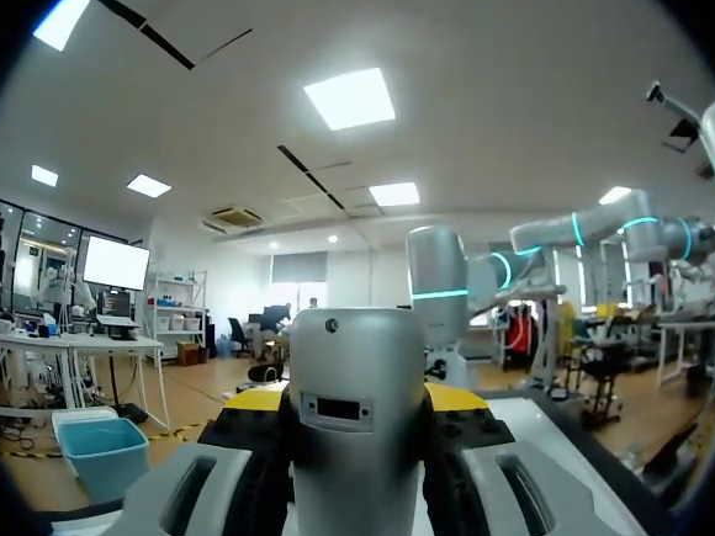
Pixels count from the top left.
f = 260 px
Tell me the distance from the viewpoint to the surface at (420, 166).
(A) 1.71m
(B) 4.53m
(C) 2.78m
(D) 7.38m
C
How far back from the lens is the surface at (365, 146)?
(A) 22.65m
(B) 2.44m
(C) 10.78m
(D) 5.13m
B
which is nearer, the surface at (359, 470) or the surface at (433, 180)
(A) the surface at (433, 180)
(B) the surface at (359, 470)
B
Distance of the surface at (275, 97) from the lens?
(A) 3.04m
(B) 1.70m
B
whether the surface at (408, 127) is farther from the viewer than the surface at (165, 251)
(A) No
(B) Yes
A
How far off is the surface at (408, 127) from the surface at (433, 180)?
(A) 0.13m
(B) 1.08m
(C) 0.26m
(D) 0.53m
B
